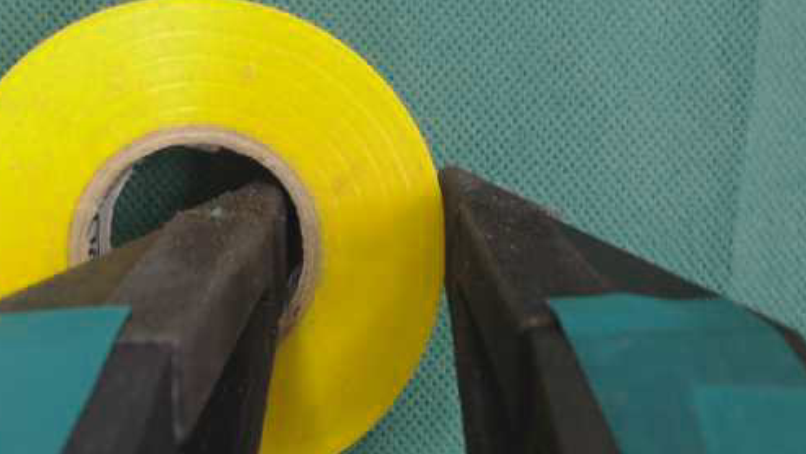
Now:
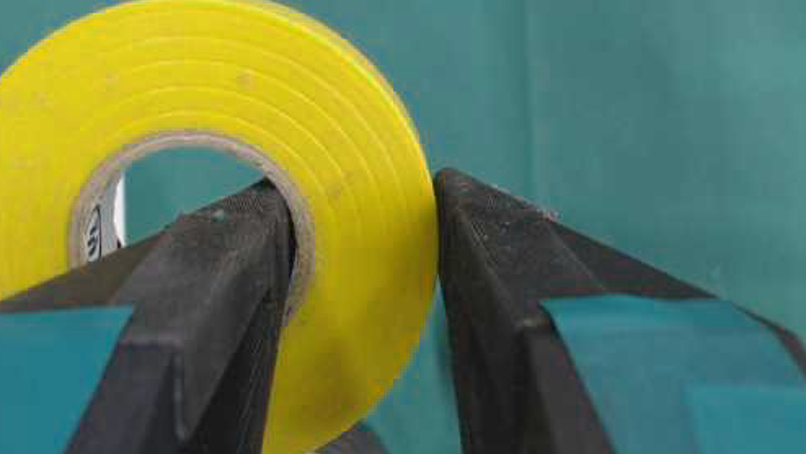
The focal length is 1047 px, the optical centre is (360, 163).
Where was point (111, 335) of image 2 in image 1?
on the gripper
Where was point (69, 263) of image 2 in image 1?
moved
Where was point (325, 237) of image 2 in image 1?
moved
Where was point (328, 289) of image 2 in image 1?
moved
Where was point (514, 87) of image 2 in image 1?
out of view
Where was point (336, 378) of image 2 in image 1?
moved
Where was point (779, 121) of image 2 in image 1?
out of view
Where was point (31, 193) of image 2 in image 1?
moved
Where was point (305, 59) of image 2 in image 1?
moved
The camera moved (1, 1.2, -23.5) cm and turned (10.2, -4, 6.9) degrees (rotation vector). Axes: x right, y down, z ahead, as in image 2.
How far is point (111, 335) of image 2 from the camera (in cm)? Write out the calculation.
Match in image 1: it moves with the camera, so can't triangulate
Estimated depth ~ 8.5 cm
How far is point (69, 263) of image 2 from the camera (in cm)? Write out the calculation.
Match in image 1: it moved, so can't triangulate
Estimated depth ~ 15.0 cm
